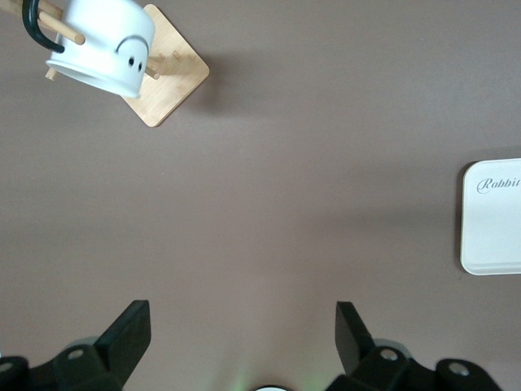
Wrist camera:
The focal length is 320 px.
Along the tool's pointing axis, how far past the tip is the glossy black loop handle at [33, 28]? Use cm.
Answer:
13.9cm
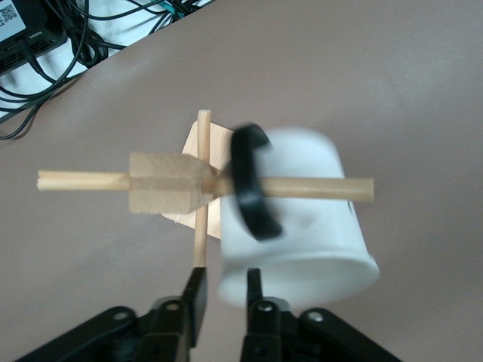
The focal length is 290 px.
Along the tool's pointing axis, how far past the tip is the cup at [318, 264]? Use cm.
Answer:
3.6cm
